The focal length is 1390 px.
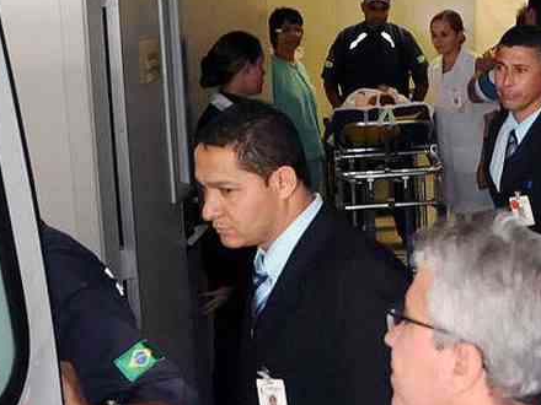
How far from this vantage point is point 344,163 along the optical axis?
9392 millimetres

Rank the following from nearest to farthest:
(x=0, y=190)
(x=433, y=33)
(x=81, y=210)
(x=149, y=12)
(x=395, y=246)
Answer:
(x=0, y=190)
(x=81, y=210)
(x=149, y=12)
(x=433, y=33)
(x=395, y=246)

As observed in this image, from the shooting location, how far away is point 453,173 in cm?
829

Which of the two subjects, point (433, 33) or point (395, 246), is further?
point (395, 246)

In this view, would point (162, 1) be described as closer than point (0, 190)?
No

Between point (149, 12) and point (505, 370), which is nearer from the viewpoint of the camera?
point (505, 370)

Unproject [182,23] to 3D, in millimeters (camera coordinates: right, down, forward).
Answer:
(-326, -664, 5162)

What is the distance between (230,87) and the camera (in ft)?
20.7

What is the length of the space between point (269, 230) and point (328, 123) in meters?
6.99

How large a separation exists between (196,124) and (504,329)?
4.58 meters

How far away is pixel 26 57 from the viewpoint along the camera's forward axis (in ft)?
11.7

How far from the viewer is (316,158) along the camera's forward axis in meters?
9.17

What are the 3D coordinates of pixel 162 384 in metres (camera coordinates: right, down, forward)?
(-0.20, 0.34, 2.59)

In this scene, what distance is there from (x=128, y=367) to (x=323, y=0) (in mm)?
11578

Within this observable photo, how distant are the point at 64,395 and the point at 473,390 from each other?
25.0 inches

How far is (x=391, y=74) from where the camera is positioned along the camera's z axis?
11859 mm

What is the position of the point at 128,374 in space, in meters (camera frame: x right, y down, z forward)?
(-0.26, 0.32, 2.55)

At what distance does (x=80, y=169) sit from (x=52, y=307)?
1.66 metres

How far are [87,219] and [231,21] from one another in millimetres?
5491

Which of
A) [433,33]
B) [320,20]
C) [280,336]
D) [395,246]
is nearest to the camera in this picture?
[280,336]

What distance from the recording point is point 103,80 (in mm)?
3786

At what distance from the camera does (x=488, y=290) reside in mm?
1956

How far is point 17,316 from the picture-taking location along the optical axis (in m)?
1.84
